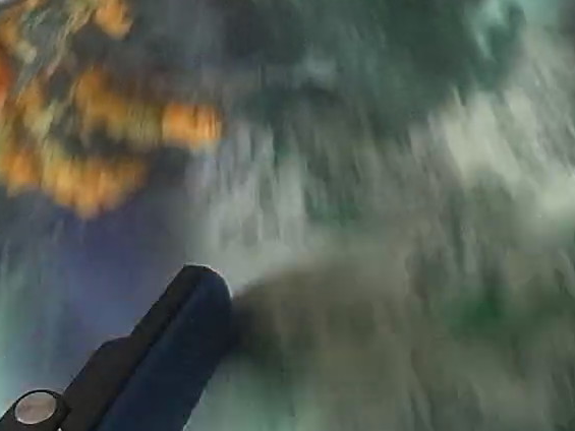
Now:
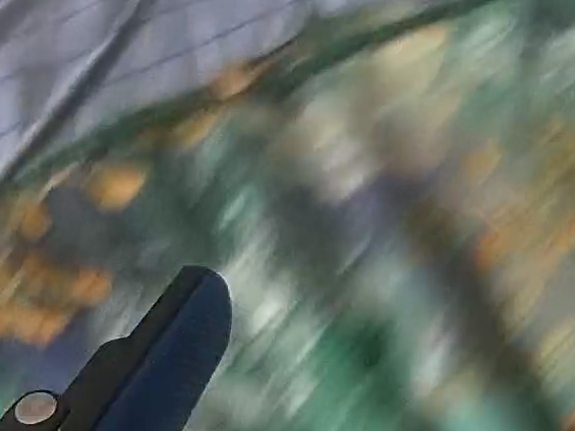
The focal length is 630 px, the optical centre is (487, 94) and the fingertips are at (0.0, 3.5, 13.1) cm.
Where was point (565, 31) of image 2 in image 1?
out of view
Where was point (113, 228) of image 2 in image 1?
[243, 31]
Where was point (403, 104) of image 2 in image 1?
out of view
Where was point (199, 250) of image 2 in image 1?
[413, 58]
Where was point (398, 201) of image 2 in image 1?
out of view
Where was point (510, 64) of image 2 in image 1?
out of view
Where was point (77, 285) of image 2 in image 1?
[159, 126]
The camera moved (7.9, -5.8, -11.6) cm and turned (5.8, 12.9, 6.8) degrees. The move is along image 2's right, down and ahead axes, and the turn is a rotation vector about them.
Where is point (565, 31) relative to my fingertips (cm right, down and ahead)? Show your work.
Match in image 1: out of view, so can't triangulate
Depth ≈ 35.4 cm
Right of the camera = (x - centre x) × depth / focal length = (565 - 487) × 35.4 / 630 = 4.4 cm
Down from the camera = (y - centre y) × depth / focal length = (31 - 94) × 35.4 / 630 = -3.5 cm
Offset = (right, down, depth) - fingertips = (4.4, -3.5, 35.4) - (0.0, 3.5, 13.1) = (4.4, -7.0, 22.3) cm
Between the fingers? no
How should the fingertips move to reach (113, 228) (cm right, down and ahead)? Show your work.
Match in image 1: (243, 31)
Lens distortion: too large to triangulate
Depth ≈ 25.8 cm
Right of the camera ≈ -17.9 cm
Down from the camera ≈ 6.4 cm
Offset = (right, down, depth) - fingertips = (-17.9, 6.4, 25.8) - (0.0, 3.5, 13.1) = (-17.9, 2.9, 12.7) cm
Between the fingers? no
